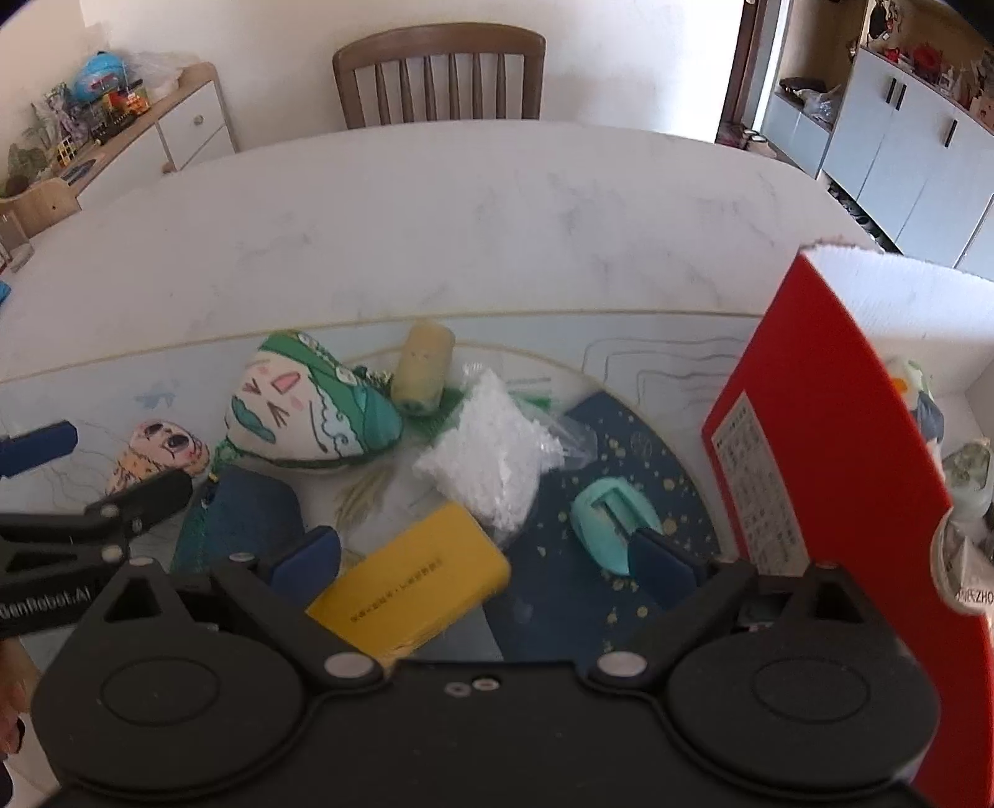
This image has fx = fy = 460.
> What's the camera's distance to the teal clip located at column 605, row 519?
Close to 165 millimetres.
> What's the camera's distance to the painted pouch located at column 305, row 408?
Close to 172 millimetres.
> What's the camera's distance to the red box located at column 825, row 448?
Close to 118 millimetres.
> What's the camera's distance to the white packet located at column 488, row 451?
Close to 178 millimetres.
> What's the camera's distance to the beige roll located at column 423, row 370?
Close to 204 millimetres.
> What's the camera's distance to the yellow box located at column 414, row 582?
Close to 141 millimetres.
